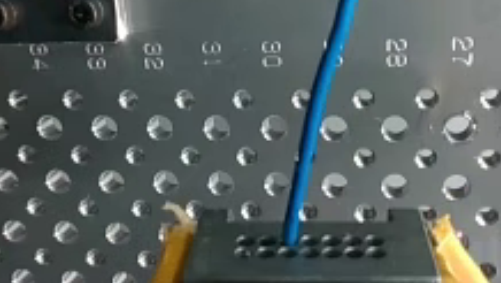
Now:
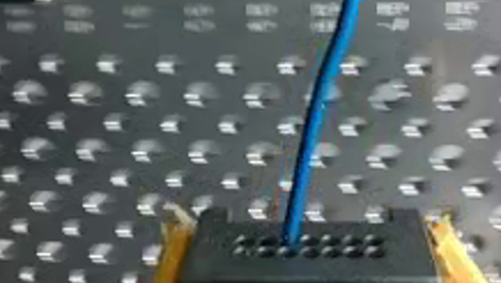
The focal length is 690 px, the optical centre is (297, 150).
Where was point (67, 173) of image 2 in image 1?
[137, 204]
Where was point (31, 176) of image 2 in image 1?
[98, 207]
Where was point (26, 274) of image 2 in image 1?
out of view
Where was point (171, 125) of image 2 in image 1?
[239, 157]
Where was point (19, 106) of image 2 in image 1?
[94, 141]
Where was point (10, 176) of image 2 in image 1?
[79, 207]
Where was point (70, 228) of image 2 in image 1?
[138, 260]
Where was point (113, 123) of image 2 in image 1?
[186, 156]
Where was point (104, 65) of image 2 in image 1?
[180, 100]
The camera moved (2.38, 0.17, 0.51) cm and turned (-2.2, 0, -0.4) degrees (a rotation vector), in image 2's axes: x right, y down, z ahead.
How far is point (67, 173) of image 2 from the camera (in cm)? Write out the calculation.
In image 1: (137, 204)
Lens distortion: small
With the camera's turn undone = (137, 204) rotated by (2.2, 0, 0.4) degrees = (137, 176)
Disparity in x = 137 - 67 = 70 px
Pixels from centre = 137 - 297 = -160 px
Depth = (focal length × move right - pixels from centre × move ahead) / disparity = (690 × 2.38 - (-160) × 0.51) / 70 = (1642.2 - (-81.6)) / 70 = 1723.8 / 70 = 24.6 cm
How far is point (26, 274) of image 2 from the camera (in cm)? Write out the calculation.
In image 1: out of view, so can't triangulate
Estimated depth ≈ 25.9 cm
